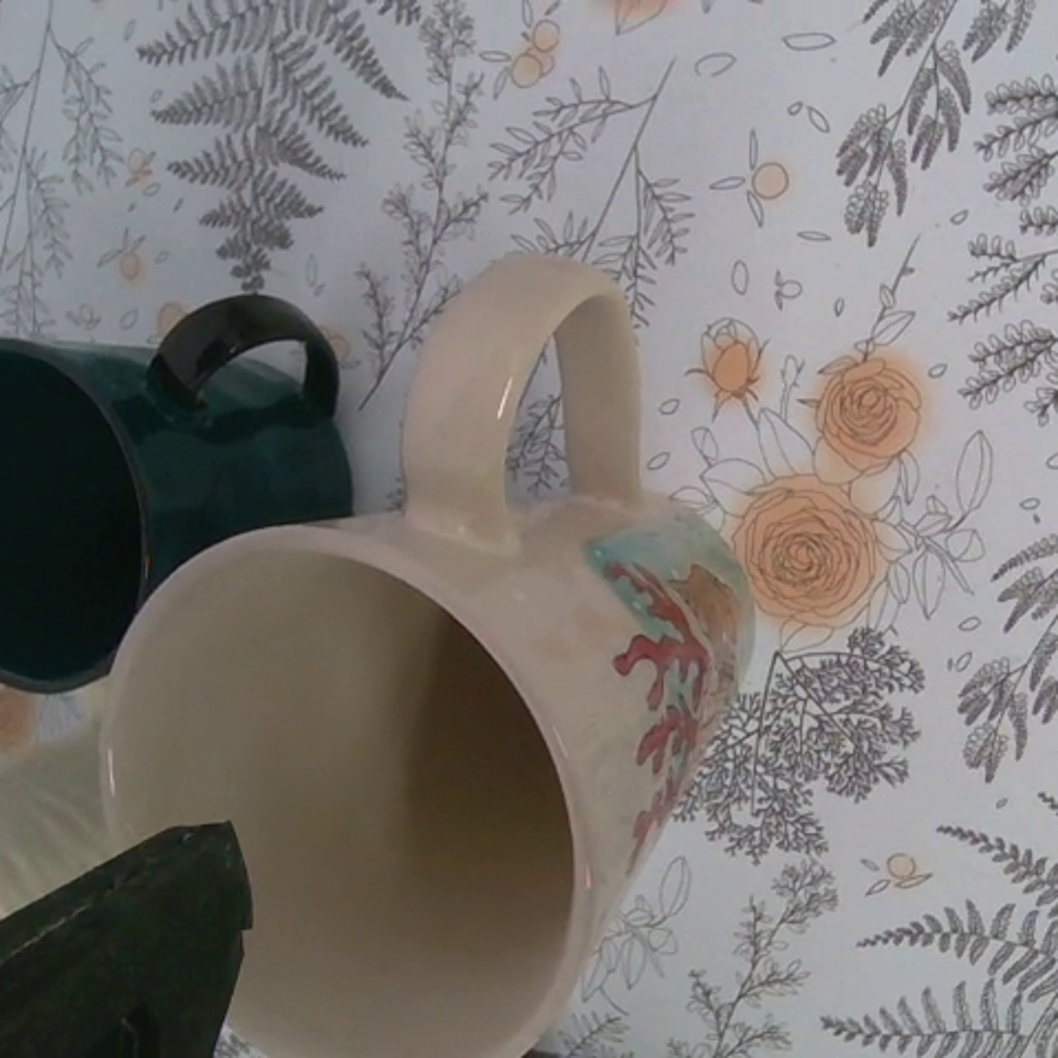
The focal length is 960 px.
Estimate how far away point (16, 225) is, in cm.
33.4
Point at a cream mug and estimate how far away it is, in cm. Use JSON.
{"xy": [426, 684], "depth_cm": 21.9}
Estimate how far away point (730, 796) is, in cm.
27.7
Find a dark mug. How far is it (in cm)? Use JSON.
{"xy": [89, 457], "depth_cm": 27.9}
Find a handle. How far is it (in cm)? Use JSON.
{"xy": [536, 298], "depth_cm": 15.2}
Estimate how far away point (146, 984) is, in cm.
7.9
